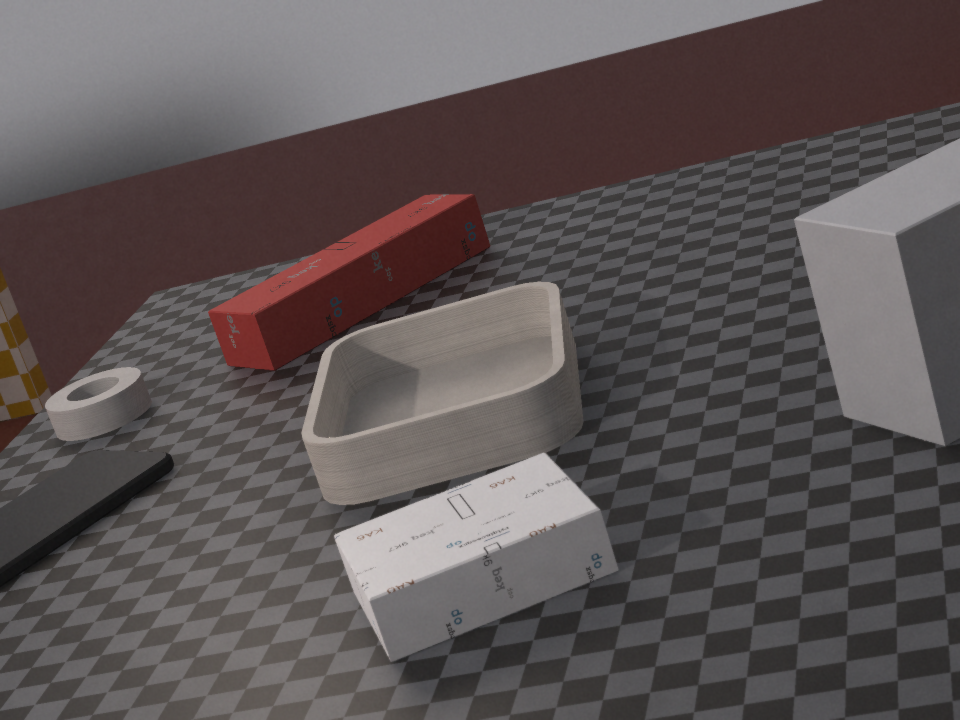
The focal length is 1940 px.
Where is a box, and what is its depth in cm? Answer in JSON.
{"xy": [348, 281], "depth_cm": 115.3}
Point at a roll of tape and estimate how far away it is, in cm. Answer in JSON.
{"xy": [98, 404], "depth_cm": 110.2}
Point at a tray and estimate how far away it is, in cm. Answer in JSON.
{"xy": [438, 378], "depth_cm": 101.7}
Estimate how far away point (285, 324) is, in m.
1.124
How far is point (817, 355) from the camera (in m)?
0.900
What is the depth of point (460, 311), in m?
1.028
